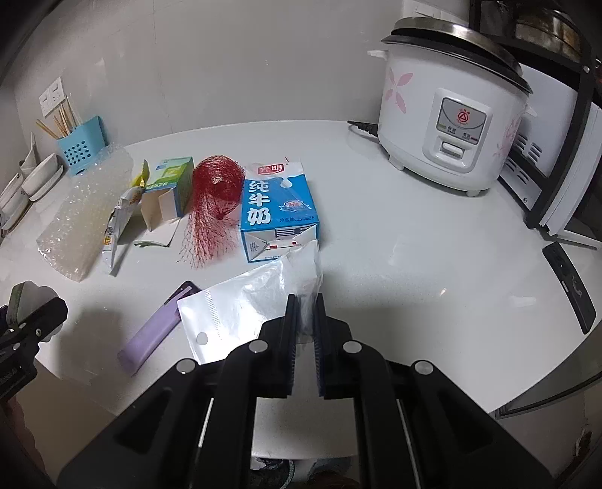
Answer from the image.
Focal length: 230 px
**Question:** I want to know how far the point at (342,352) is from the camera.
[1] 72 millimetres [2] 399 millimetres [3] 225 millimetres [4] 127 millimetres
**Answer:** 1

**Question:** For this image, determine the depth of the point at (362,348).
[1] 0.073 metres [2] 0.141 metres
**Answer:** 1

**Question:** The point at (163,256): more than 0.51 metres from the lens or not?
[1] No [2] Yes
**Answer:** 1

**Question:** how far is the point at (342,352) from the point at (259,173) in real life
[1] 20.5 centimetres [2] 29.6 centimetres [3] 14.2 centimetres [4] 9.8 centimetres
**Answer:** 1

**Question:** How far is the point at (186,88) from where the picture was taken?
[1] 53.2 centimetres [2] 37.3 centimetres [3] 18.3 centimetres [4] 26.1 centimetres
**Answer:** 2

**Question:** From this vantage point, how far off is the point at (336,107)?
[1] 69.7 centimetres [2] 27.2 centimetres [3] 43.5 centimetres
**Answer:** 3

